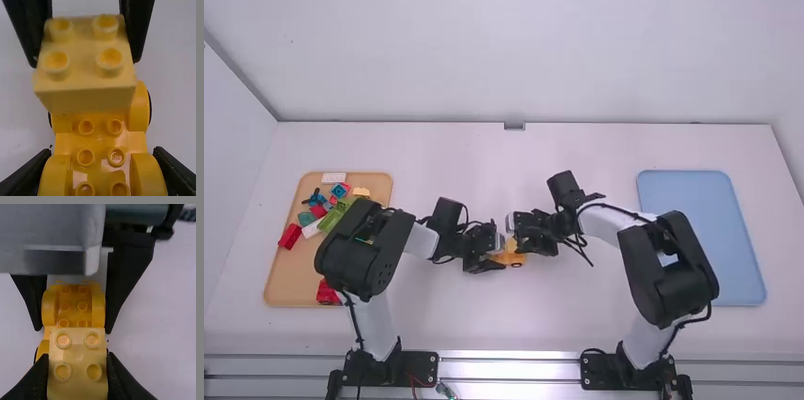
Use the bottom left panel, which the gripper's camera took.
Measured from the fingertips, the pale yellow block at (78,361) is 0.005 m away.
